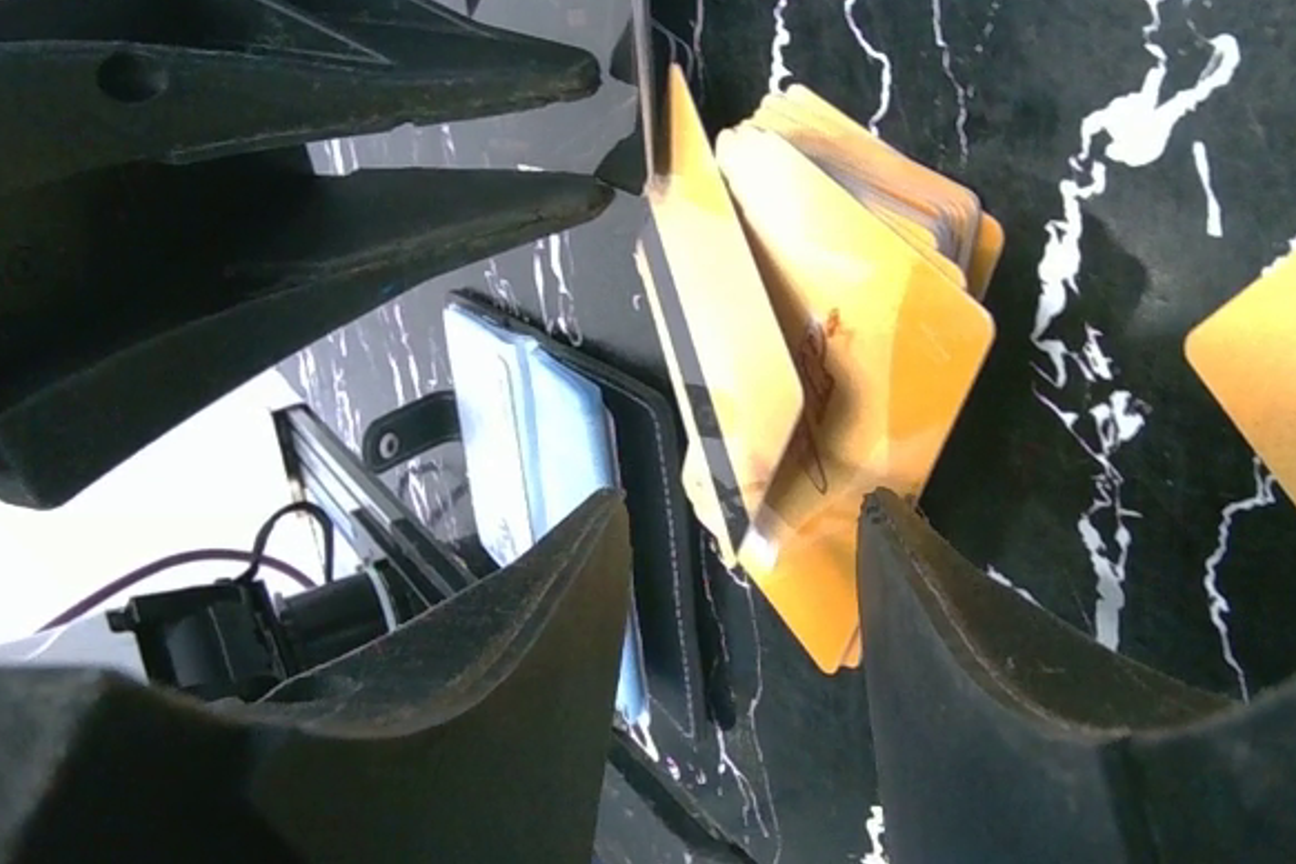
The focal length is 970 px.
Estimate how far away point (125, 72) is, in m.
0.149
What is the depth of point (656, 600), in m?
0.260
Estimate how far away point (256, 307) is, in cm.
18.3
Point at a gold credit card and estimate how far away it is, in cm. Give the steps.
Pixel: (721, 338)
Edge pixels: (668, 89), (758, 510)
Span in the image = sqrt((758 - 668)**2 + (510 - 89)**2) = 431 px
Real span ~ 8.5 cm
Depth = focal length * real span / span in the image = 970 * 8.5 / 431 = 19.1 cm
